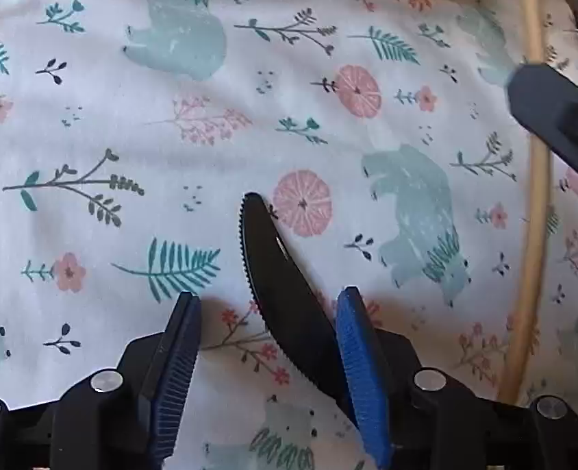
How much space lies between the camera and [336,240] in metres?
0.15

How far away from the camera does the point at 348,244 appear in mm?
150

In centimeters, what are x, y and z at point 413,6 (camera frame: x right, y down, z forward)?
(6.4, -11.2, 18.1)

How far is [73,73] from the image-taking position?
124 mm

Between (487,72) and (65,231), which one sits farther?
(487,72)

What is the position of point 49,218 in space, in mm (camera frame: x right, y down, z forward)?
(-75, -4, 118)

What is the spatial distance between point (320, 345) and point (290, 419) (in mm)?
27

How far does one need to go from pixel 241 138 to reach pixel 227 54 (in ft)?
0.11

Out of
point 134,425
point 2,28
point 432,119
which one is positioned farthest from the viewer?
point 432,119

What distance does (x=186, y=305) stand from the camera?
11.4 centimetres

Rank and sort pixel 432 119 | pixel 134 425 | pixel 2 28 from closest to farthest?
pixel 134 425
pixel 2 28
pixel 432 119

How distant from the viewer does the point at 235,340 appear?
0.13m

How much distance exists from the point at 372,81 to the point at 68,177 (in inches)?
4.84

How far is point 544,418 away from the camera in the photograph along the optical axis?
6.7cm

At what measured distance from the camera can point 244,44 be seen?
0.15 meters

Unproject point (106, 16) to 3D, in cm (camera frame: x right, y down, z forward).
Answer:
(-6.6, -7.9, 12.8)

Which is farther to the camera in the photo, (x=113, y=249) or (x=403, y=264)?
(x=403, y=264)

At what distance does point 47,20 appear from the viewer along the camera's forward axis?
120 millimetres

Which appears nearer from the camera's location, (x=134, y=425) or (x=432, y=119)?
(x=134, y=425)

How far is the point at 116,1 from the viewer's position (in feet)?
0.42

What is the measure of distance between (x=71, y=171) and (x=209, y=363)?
75 mm

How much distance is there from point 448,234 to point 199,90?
112 millimetres
